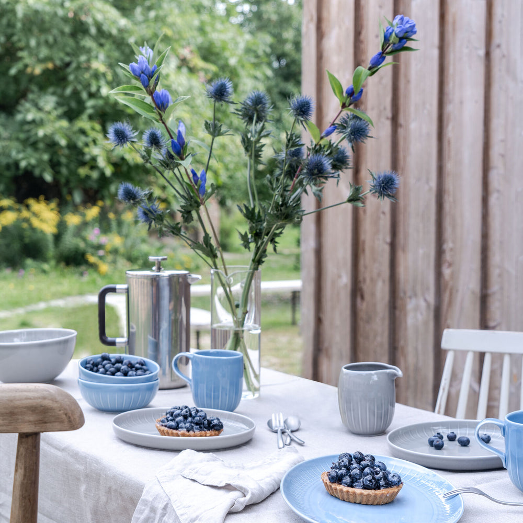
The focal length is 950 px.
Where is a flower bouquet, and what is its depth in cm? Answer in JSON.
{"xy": [280, 180], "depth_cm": 154.7}
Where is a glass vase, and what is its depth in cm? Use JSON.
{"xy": [238, 319], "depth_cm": 159.2}
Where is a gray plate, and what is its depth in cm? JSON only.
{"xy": [152, 439], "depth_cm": 132.5}
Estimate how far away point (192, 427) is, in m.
1.35
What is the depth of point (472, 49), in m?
2.11
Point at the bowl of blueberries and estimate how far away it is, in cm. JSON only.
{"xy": [117, 382], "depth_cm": 150.4}
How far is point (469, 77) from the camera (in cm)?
212.1
